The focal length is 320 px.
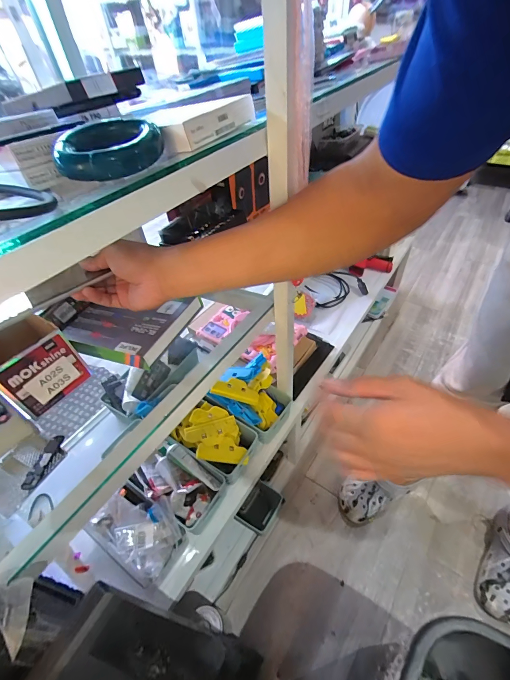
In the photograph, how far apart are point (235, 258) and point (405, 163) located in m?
0.176

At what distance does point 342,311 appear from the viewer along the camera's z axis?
3.120ft

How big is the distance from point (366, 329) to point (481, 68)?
111.9 cm

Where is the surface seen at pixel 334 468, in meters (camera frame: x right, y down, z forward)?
(0.231, 0.377, 0.932)

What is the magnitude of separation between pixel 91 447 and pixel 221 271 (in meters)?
0.564

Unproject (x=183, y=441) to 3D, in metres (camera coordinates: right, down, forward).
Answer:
(-0.138, 0.197, 0.618)

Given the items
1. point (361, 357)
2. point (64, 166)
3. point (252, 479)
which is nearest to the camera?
point (64, 166)

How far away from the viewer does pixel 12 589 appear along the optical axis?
9.02 inches

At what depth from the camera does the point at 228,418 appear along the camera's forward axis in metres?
0.627

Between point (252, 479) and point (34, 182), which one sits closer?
point (34, 182)

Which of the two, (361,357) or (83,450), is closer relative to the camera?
(83,450)

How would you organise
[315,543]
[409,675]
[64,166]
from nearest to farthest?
[64,166], [409,675], [315,543]

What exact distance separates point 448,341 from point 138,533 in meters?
1.214

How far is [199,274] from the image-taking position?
0.356 metres

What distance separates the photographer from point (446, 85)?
8.04 inches

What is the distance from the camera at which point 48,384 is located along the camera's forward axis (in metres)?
0.421

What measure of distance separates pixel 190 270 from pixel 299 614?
0.821 m

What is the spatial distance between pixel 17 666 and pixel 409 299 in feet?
4.934

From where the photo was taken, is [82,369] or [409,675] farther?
[82,369]

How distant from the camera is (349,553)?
805 mm

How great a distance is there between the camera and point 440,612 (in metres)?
0.721

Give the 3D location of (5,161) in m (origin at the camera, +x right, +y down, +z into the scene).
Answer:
(-0.196, -0.140, 0.251)

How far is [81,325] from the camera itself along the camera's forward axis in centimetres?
52.7
